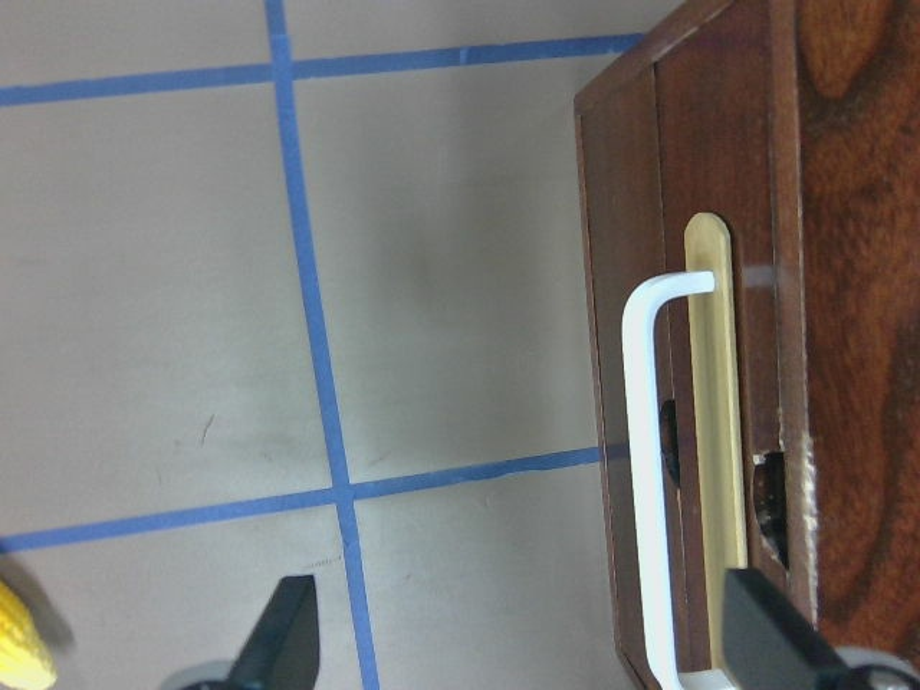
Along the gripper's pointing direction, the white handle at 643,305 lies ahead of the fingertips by 81 mm.
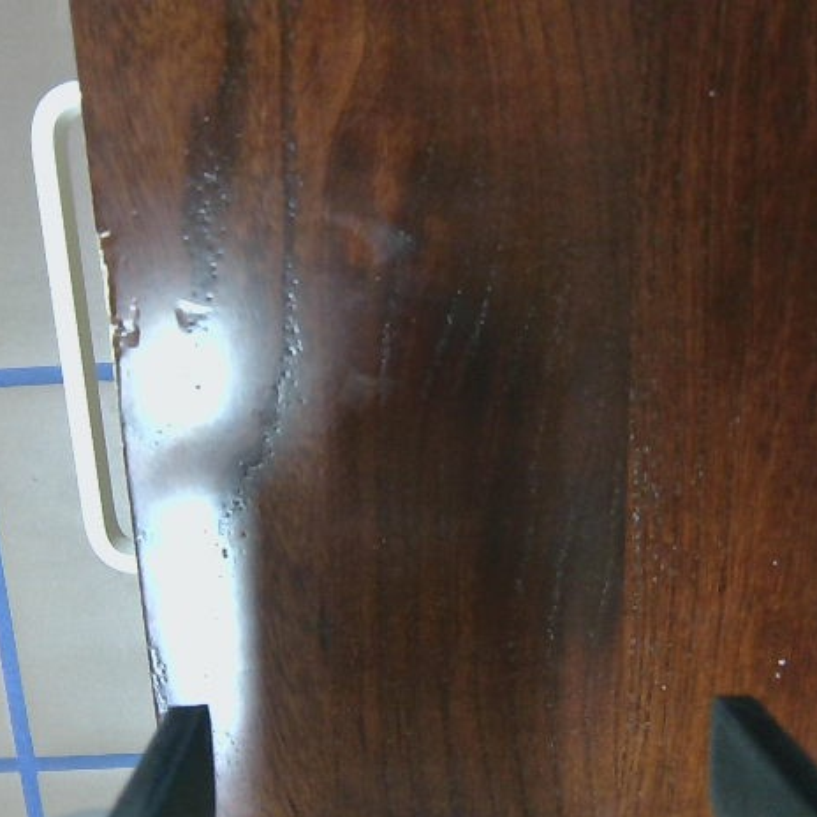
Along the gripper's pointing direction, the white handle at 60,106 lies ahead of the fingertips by 118 mm.
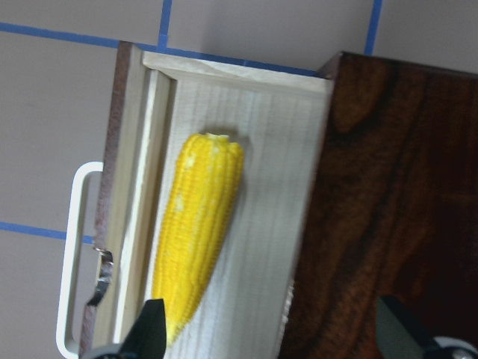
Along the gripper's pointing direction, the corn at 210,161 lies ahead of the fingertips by 130 mm.
